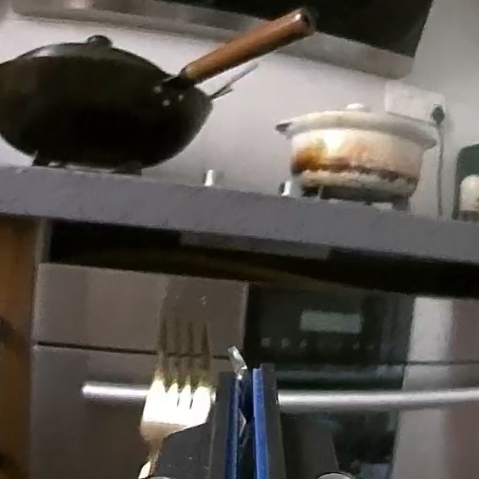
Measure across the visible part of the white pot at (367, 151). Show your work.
Real size ≈ 21.9 cm
Edges: (290, 141), (422, 157)
Apparent size = √((422 − 290)² + (157 − 141)²) = 133 px
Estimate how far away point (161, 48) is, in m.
1.047
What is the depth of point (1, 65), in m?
0.604
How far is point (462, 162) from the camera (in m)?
1.136
